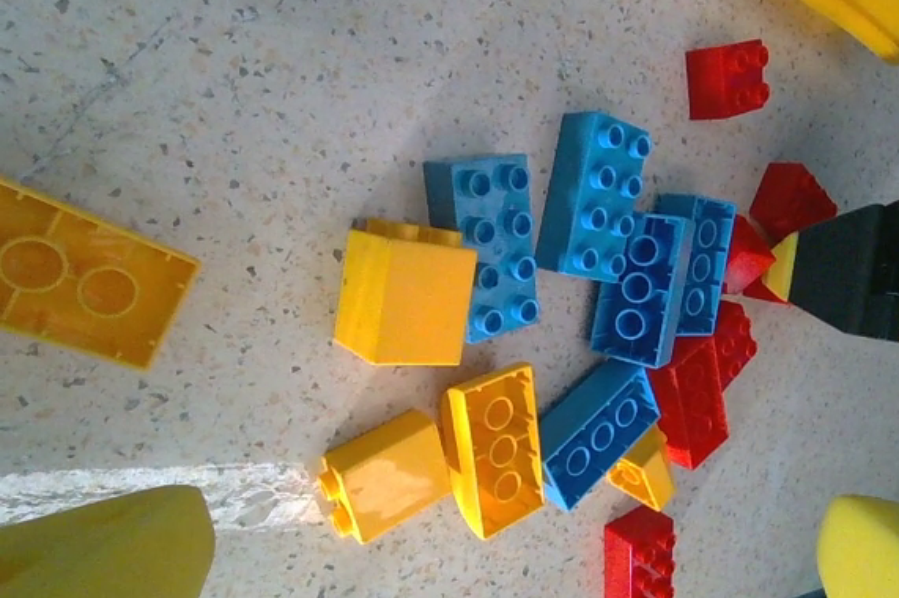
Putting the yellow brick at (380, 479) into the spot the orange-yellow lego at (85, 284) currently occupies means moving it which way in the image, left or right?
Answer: left
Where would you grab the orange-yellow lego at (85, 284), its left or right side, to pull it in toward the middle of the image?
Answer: right
